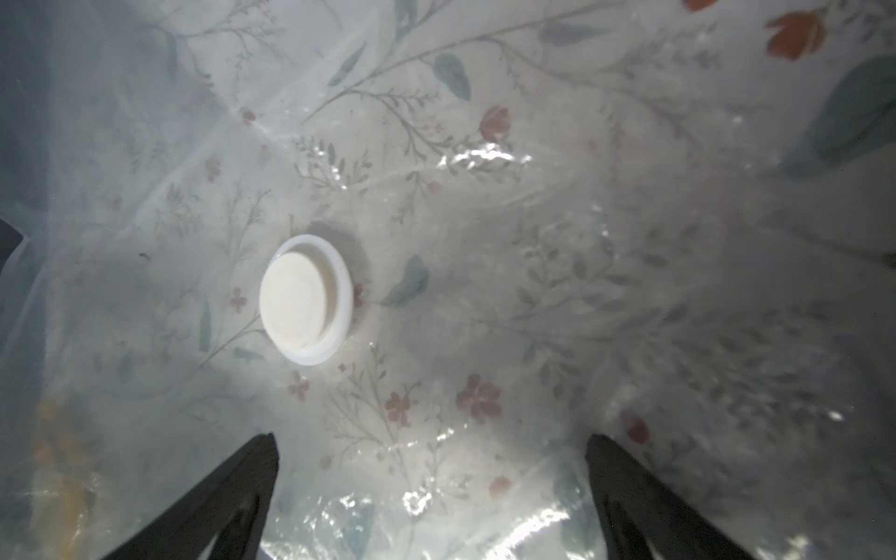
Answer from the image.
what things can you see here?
i can see a white round cap-like piece, clear plastic over a floral print, two dark gripper fingers and a blurry orange-yellow patch at the left edge.

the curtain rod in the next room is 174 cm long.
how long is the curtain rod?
the curtain rod is 174 cm long.

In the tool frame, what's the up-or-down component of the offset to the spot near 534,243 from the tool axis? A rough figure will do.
2 inches up.

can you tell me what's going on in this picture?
a gripper's two dark fingers are over a floral surface covered in shiny clear plastic, with a small white round cap-like piece lying on it.

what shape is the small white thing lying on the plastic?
it's round, like a disc with a raised middle.

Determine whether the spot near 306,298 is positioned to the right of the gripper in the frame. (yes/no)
No.

